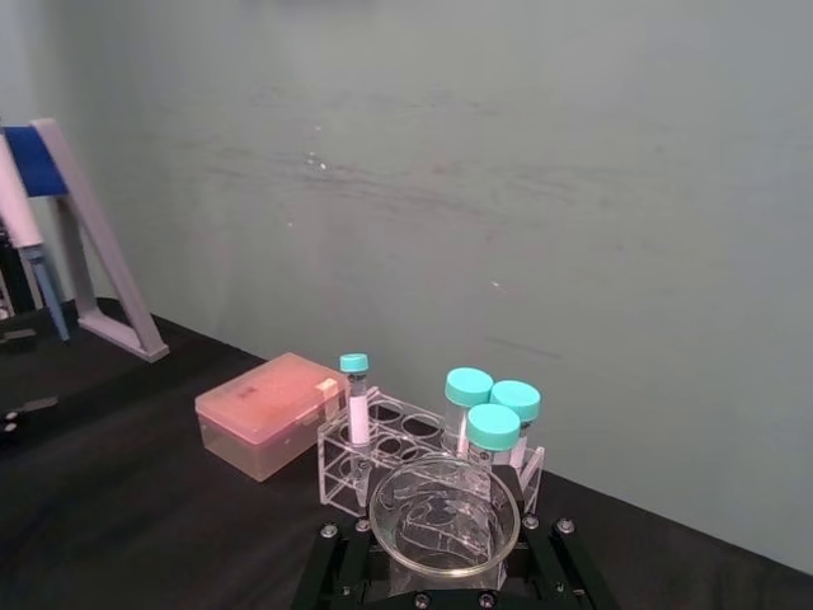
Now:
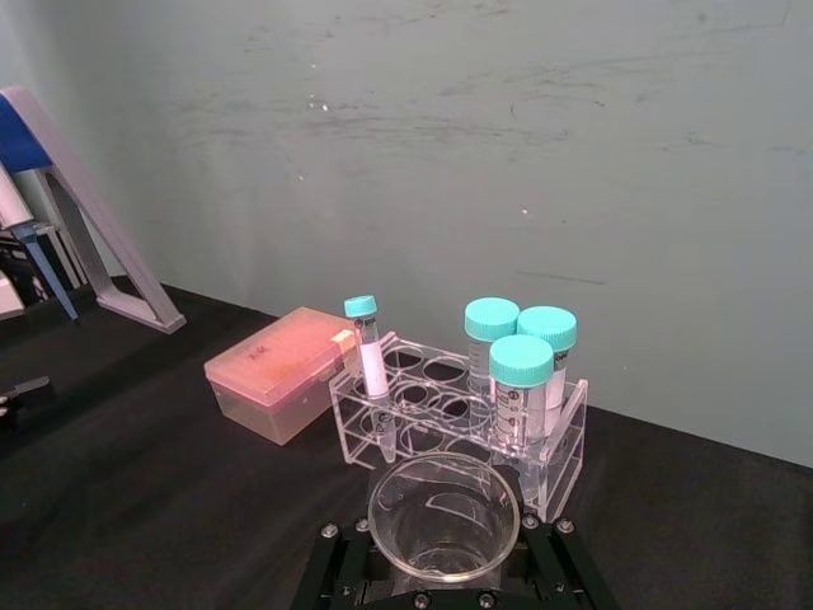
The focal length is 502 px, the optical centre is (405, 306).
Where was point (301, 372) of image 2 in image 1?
[287, 415]
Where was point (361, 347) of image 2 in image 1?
[350, 399]
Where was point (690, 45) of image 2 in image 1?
[647, 166]
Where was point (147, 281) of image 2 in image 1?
[138, 308]
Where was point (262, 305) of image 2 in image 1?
[231, 339]
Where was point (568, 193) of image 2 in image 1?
[536, 274]
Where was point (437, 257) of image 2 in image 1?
[411, 315]
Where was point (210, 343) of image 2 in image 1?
[191, 376]
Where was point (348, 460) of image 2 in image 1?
[323, 501]
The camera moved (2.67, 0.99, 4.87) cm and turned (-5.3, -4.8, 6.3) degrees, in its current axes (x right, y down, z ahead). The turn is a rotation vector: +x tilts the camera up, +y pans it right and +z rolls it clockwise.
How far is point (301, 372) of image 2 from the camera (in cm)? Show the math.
In image 1: (287, 415)
Lens distortion: small
With the camera's turn undone = (287, 415) rotated by (5.3, 4.8, -6.3) degrees = (342, 376)
Shift in x = 342 − 301 = 41 px
Pixels from centre = 342 − 405 = -63 px
Depth = (focal length × move right − pixels from centre × move ahead) ÷ shift = (502 × 2.67 − (-63) × 4.87) ÷ 41 = (1340.34 − (-306.81)) ÷ 41 = 1647.15 ÷ 41 = 40.2 cm
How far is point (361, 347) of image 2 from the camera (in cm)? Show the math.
In image 1: (350, 399)
Lens distortion: small
With the camera's turn undone = (350, 399) rotated by (5.3, 4.8, -6.3) degrees = (400, 354)
Shift in x = 400 − 361 = 39 px
Pixels from centre = 400 − 405 = -5 px
Depth = (focal length × move right − pixels from centre × move ahead) ÷ shift = (502 × 2.67 − (-5) × 4.87) ÷ 39 = (1340.34 − (-24.35)) ÷ 39 = 1364.69 ÷ 39 = 35.0 cm
